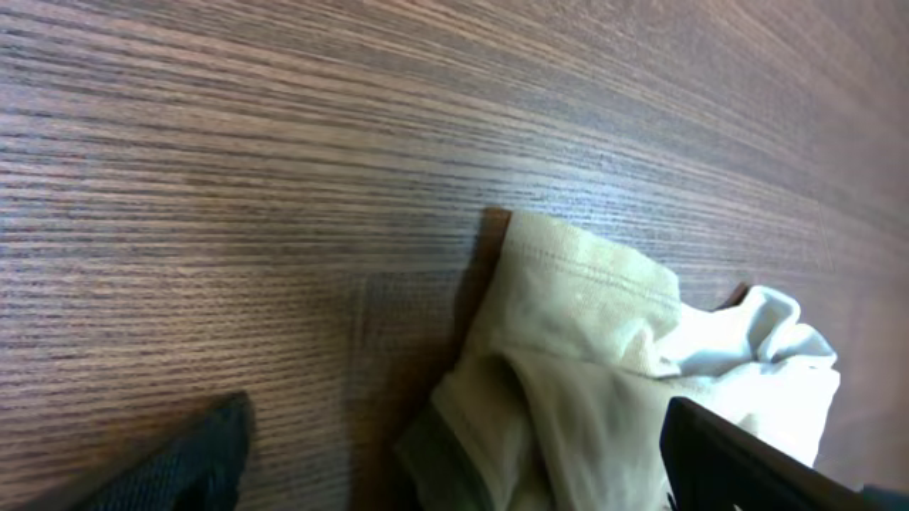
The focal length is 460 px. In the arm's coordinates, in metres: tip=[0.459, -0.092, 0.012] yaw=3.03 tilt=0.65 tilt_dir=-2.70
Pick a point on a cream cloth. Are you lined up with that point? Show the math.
Cream cloth: pixel (588, 347)
Where the gripper would land if lowered vertically: (391, 373)
Gap right in the image ≈ 0.056 m
Gap up in the image ≈ 0.002 m
Image right, in the arm's axes = (cos(yaw), sin(yaw)) = (cos(3.03), sin(3.03)) = (-0.994, 0.111)
Image up, in the arm's axes = (-sin(yaw), cos(yaw)) = (-0.111, -0.994)
Move = gap right * image right + gap up * image up = 0.056 * (-0.994, 0.111) + 0.002 * (-0.111, -0.994) = (-0.056, 0.004) m
New position = tip + move = (0.459, -0.092) + (-0.056, 0.004) = (0.403, -0.088) m
Distance to move = sqrt((-0.056)^2 + 0.004^2) = 0.056 m
Lined up (within 0.02 m)? 0.056 >= 0.02, so no
